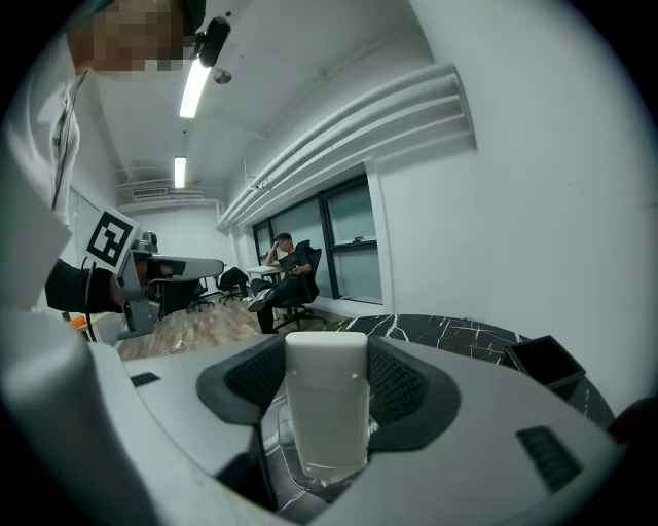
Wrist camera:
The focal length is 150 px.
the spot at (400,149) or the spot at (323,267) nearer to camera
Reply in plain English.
I'd say the spot at (400,149).
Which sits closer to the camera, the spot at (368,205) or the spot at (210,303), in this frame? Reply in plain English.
It looks like the spot at (368,205) is nearer.
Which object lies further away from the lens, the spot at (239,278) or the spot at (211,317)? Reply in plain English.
My answer is the spot at (239,278).
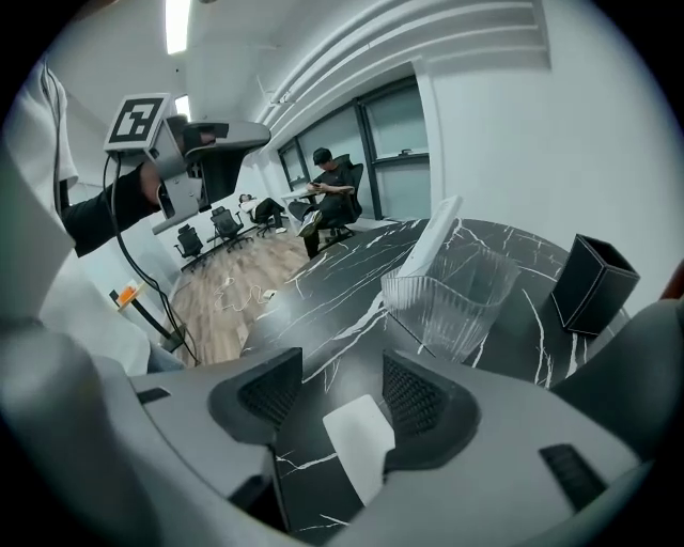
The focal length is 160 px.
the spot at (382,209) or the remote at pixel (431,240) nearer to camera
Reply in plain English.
I'd say the remote at pixel (431,240).
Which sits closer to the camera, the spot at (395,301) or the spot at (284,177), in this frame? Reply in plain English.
It looks like the spot at (395,301) is nearer.
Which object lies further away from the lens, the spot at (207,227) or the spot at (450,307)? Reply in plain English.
My answer is the spot at (207,227).
